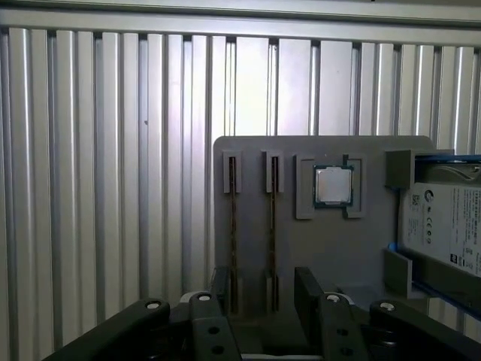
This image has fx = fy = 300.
Query: Looking at the small square silver processor at (333, 180), how wide is it?
Result: 3.2 cm
Query: How far is the small square silver processor at (333, 180) from where the picture was taken?
Result: 26.2 cm
